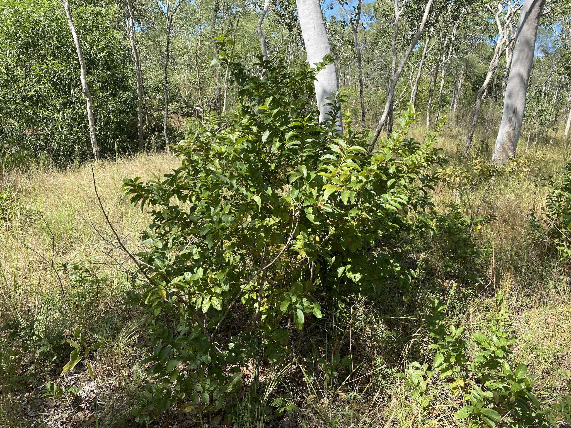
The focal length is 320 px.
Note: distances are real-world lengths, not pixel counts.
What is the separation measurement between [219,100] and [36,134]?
1022 cm

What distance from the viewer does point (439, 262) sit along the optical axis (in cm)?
308

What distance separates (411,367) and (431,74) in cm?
2404

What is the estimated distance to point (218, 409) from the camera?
1.74 metres

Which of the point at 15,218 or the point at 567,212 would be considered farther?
the point at 15,218

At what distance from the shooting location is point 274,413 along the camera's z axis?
1.94 metres

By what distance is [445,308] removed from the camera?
87.4 inches

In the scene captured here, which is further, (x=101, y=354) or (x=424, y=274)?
(x=424, y=274)

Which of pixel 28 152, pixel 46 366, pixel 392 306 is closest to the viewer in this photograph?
pixel 46 366

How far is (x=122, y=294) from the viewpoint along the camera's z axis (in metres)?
2.72

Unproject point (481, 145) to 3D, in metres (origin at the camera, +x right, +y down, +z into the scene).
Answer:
(4.50, -1.57, 7.43)

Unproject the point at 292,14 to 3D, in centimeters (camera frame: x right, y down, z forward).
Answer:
(18, -519, 843)

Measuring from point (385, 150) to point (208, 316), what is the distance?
1579mm

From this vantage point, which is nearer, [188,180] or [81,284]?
[188,180]

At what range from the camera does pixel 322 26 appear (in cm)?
312

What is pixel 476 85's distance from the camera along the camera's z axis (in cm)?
1705

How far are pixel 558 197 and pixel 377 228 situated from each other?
2.54 meters

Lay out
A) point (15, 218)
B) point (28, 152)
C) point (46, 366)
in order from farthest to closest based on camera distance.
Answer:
point (28, 152) → point (15, 218) → point (46, 366)

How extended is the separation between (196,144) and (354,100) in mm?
19509

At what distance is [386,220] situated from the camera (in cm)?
206

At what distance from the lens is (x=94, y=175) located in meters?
6.08

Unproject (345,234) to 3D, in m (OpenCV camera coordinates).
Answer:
(0.35, 0.12, 1.89)

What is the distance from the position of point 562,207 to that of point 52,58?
11091mm
